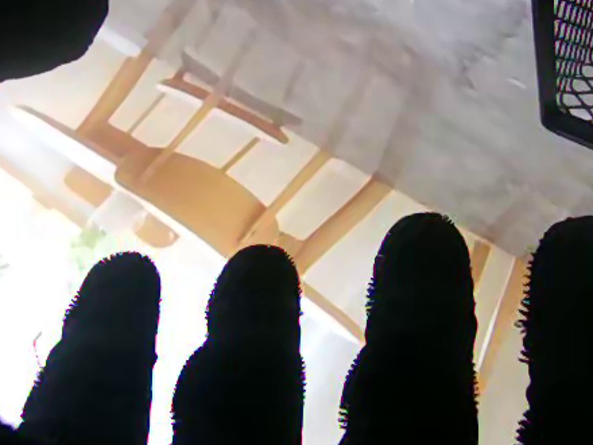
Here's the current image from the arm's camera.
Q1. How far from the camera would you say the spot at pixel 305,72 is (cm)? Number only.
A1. 43.6

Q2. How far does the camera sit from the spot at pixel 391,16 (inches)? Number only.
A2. 11.6

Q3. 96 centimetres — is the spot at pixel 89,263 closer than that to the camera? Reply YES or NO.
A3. YES

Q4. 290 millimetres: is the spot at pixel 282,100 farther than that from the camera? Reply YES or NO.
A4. YES

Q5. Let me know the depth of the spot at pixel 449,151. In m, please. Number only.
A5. 0.413

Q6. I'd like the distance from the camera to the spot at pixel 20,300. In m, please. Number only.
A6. 0.585

